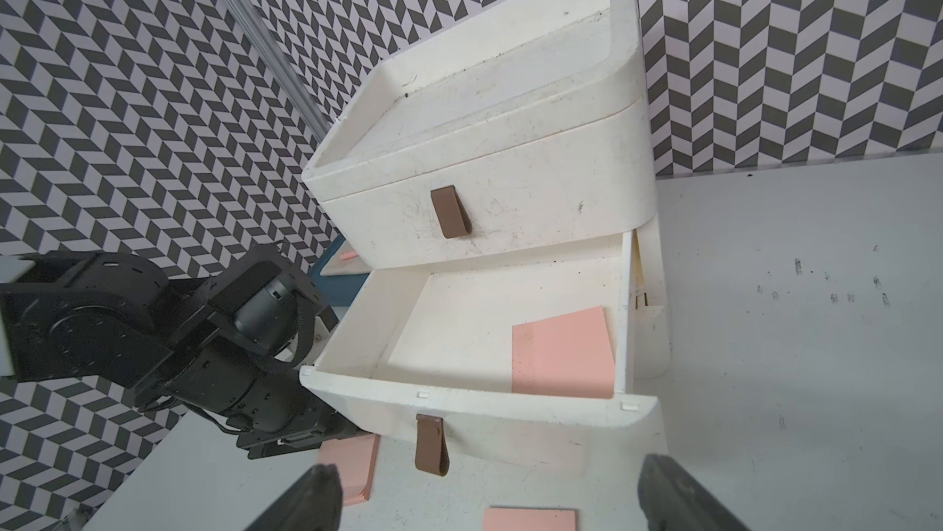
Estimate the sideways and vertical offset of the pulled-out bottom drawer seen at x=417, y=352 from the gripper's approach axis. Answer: The gripper should go 4.4 cm left and 12.6 cm down.
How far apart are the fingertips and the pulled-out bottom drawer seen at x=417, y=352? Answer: Estimated at 24.1 cm.
